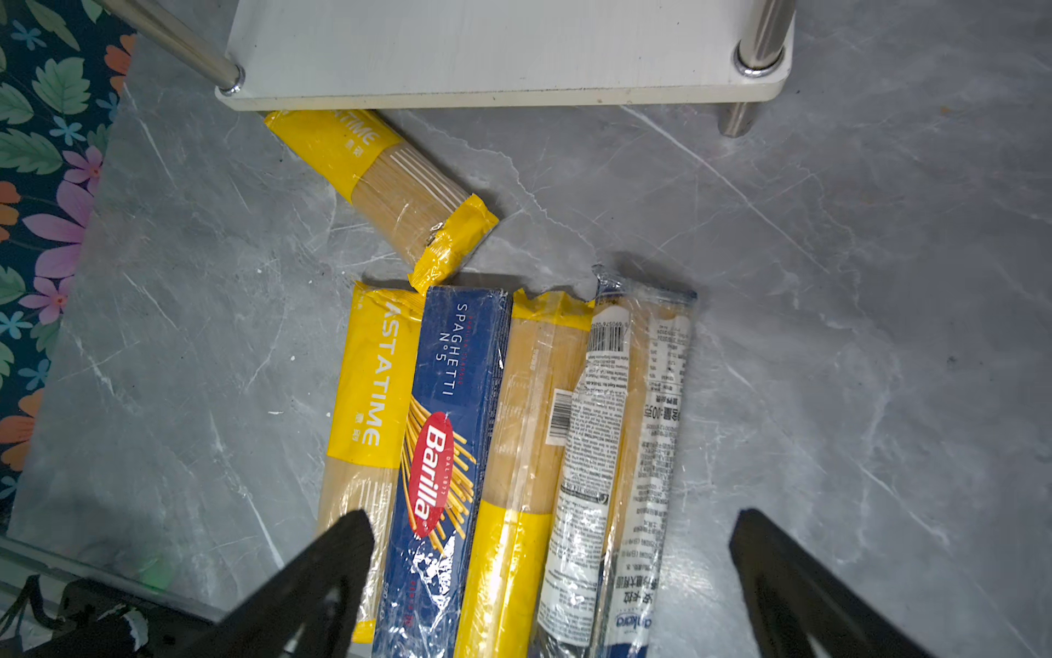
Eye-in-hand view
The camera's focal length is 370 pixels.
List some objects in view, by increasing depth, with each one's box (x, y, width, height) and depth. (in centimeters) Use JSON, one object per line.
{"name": "clear plastic pasta package", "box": [529, 266, 167, 392], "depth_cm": 24.0}
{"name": "yellow pasta package", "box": [455, 291, 137, 367], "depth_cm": 28.4}
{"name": "blue spaghetti box", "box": [373, 286, 139, 372], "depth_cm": 29.1}
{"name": "yellow pasta package", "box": [318, 282, 106, 361], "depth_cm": 30.9}
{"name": "yellow pasta package", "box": [265, 110, 233, 183], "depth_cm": 31.6}

